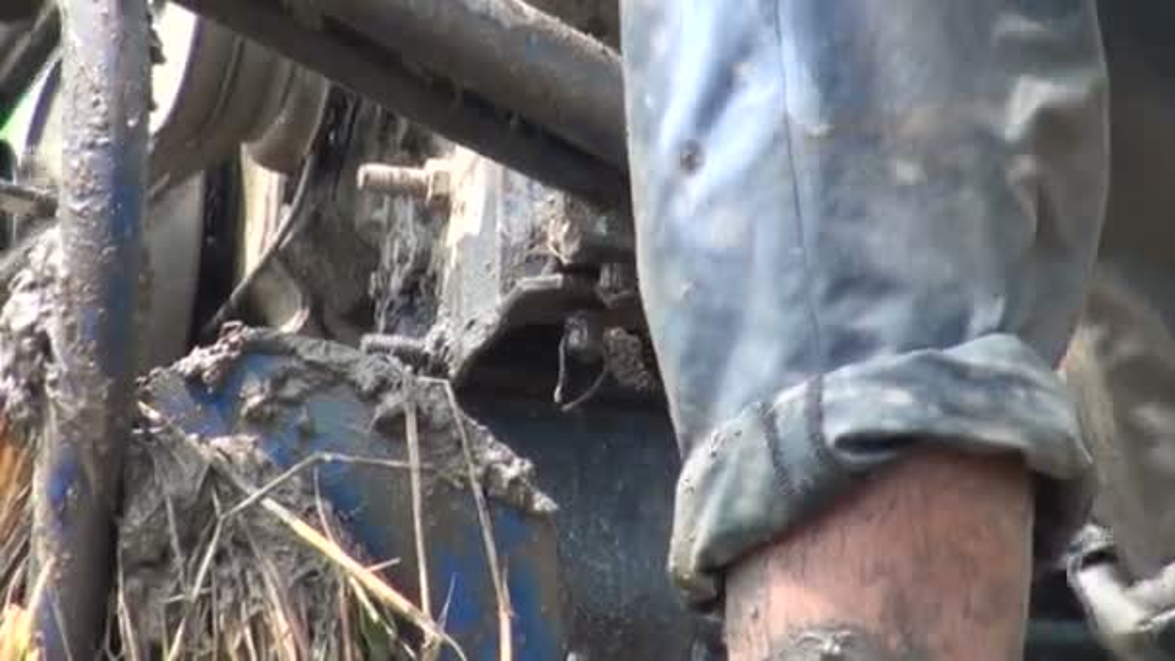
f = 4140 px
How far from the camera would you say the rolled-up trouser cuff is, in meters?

1.6

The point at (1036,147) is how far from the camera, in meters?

1.7

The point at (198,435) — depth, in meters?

2.3

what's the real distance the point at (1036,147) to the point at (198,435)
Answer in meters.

0.7

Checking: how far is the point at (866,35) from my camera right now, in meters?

1.7

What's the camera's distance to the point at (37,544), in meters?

2.2

